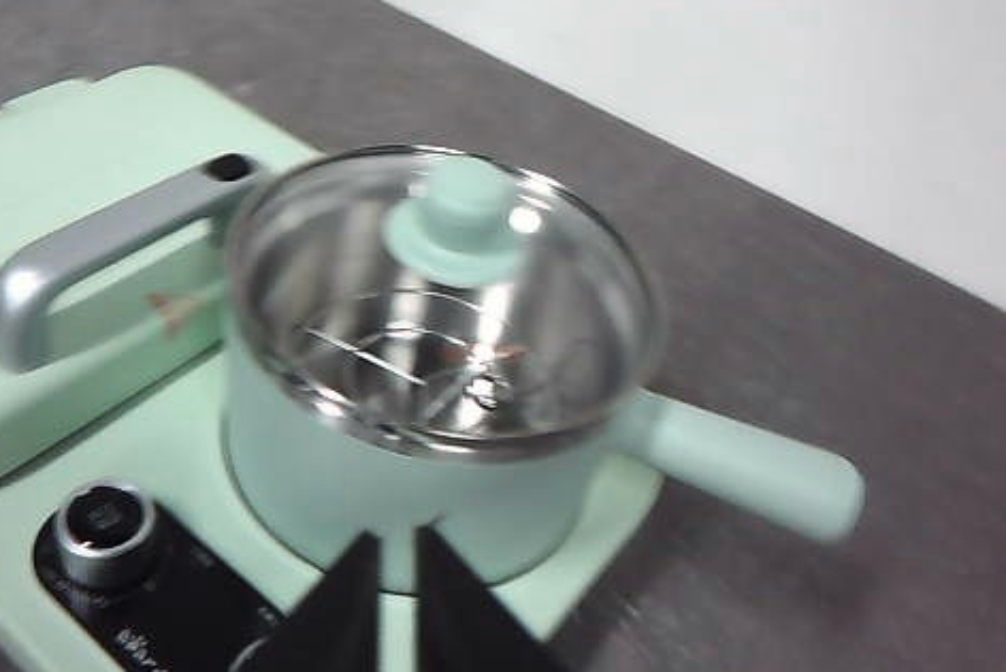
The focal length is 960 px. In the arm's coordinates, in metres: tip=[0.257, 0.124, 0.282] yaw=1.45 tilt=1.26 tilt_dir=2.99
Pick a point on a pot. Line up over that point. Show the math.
Pot: at (337, 466)
Where the gripper would land: below the image
Error right in the image ≈ -0.005 m
Error up in the image ≈ 0.137 m
Image right, in the arm's axes = (cos(yaw), sin(yaw)) = (cos(1.45), sin(1.45)) = (0.121, 0.993)
Image up, in the arm's axes = (-sin(yaw), cos(yaw)) = (-0.993, 0.121)
Move = error right · image right + error up · image up = -0.005 · (0.121, 0.993) + 0.137 · (-0.993, 0.121) = (-0.137, 0.012) m
New position = tip + move = (0.257, 0.124) + (-0.137, 0.012) = (0.120, 0.136) m
Length of the move = √((-0.137)² + 0.012²) = 0.138 m
Already lined up (within 0.02 m)? 0.138 ≥ 0.02, so no
